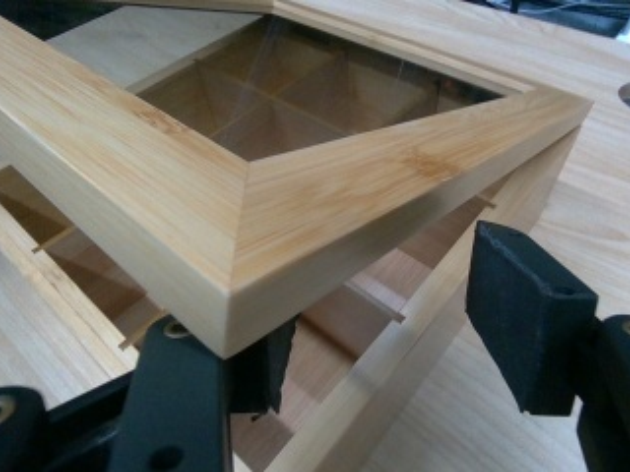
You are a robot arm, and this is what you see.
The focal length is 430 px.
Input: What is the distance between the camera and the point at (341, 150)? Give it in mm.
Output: 98mm, roughly.
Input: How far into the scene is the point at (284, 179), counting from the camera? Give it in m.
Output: Approximately 0.083m.
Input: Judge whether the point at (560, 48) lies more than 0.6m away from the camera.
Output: nope
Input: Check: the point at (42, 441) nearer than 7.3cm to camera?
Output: yep
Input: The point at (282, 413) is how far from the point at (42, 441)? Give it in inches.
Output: Looks like 6.3in.
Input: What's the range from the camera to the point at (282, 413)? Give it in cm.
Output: Estimated at 20.3cm.
